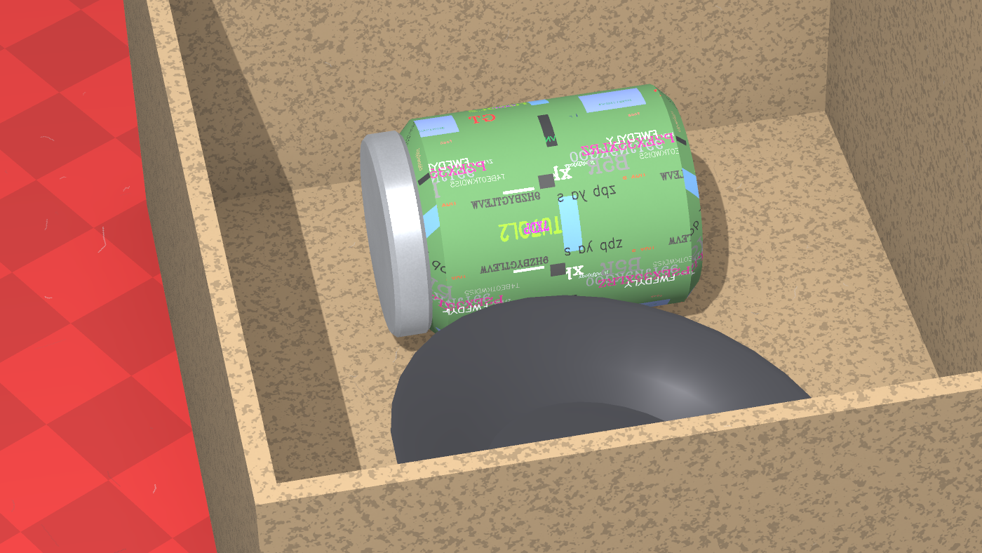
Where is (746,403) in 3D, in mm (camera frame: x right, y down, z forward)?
(98, 49, 1392)

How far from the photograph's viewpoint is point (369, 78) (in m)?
1.497

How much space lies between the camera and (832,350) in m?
1.448

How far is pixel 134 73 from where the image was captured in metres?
1.456

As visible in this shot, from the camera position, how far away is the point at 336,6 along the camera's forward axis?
4.821 ft

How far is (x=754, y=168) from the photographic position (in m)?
1.532

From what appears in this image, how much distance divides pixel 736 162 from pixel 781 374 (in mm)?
164

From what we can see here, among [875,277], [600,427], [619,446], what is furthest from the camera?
[875,277]

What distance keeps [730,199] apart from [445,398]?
0.706 ft

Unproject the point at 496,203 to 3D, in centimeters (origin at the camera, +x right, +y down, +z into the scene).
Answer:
(0.2, -2.8, 140.1)

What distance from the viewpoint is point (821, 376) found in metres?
1.437

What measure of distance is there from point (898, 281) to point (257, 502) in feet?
1.501

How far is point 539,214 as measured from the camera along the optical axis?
140.3cm

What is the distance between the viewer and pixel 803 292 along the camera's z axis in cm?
147.4

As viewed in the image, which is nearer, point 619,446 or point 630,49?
point 619,446

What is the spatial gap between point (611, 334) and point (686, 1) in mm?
174

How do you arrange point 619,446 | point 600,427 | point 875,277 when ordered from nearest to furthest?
point 619,446, point 600,427, point 875,277

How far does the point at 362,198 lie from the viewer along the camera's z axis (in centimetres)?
147.2

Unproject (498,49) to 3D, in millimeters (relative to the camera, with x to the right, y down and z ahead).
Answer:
(3, -94, 1501)

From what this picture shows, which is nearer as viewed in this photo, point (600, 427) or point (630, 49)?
point (600, 427)

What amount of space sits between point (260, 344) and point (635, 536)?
359 millimetres

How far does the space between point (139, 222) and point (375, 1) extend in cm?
14.3
